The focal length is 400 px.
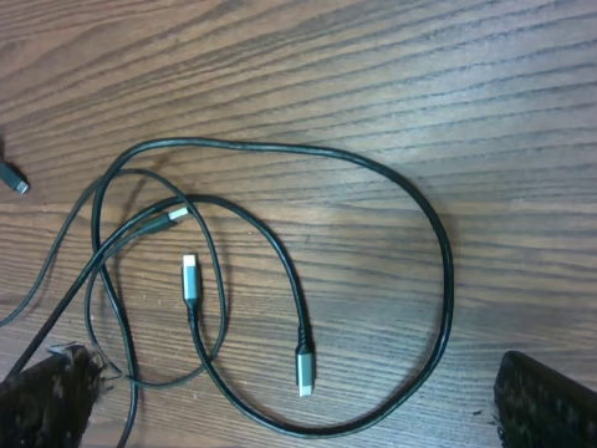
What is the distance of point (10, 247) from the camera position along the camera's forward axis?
31.9cm

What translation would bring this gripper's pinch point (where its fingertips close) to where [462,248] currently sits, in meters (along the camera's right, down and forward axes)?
(0.084, -0.022, 0.113)

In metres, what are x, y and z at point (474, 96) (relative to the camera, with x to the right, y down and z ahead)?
(0.087, -0.063, 0.197)

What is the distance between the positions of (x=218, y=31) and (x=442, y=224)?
17.0 centimetres

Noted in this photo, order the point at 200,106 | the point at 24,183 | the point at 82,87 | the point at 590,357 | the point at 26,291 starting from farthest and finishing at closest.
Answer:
the point at 26,291, the point at 24,183, the point at 82,87, the point at 200,106, the point at 590,357

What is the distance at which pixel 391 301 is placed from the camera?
0.224 m

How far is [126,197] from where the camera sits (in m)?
0.275

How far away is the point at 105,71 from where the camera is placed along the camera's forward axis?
0.268 metres

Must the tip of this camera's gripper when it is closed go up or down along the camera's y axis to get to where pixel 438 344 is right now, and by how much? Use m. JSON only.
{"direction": "down", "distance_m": 0.030}

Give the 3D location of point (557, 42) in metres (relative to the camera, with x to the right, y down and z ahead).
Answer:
(0.120, -0.083, 0.183)

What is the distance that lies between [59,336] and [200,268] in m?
0.146

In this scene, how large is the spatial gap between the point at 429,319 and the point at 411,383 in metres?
0.039

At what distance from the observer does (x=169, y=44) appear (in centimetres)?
25.0

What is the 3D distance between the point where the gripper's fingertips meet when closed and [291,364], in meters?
0.164

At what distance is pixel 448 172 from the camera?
20.6 cm

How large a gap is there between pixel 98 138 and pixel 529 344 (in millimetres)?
291

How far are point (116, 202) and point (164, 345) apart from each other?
10.5cm

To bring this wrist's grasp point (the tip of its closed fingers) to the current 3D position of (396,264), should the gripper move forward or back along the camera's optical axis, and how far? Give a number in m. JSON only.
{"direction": "forward", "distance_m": 0.126}

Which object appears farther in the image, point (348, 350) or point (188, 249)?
point (188, 249)

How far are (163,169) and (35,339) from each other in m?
0.168

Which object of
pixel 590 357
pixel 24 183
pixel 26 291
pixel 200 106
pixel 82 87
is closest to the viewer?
pixel 590 357

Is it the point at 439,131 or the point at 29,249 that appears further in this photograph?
the point at 29,249

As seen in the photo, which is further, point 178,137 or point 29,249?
point 29,249

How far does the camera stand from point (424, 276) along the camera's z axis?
0.216 metres

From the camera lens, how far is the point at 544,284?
0.198m

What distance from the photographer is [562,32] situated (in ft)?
0.596

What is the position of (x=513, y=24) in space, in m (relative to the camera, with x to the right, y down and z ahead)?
(0.101, -0.094, 0.188)
